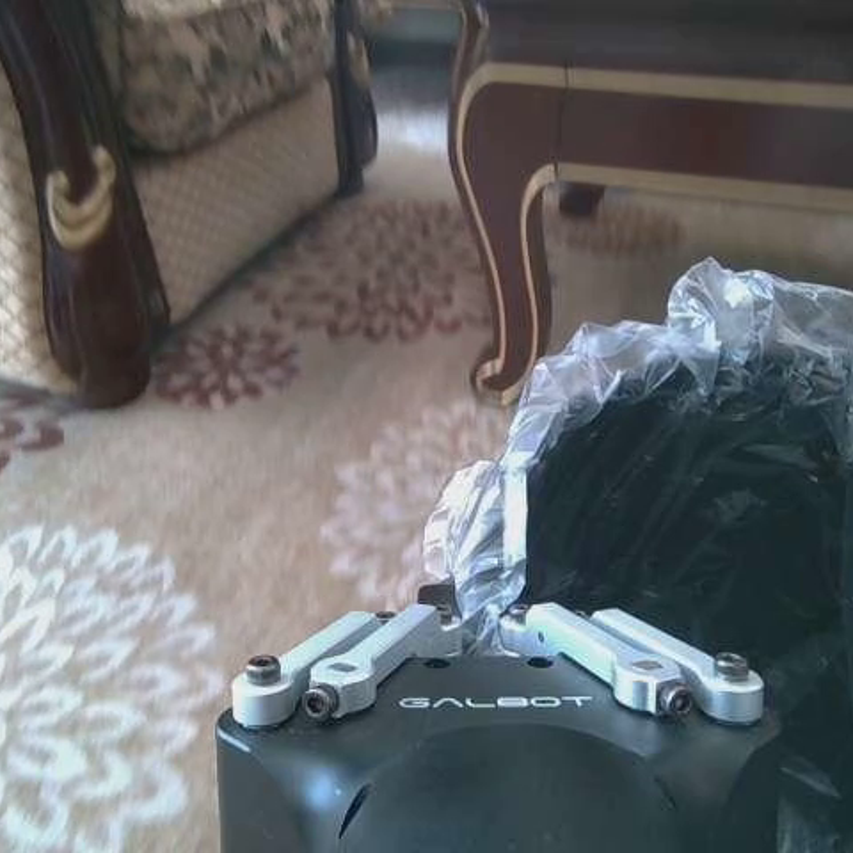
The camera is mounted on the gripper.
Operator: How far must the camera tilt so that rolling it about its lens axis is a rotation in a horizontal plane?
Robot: 52 degrees
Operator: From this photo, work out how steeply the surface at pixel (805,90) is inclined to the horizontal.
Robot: 87 degrees
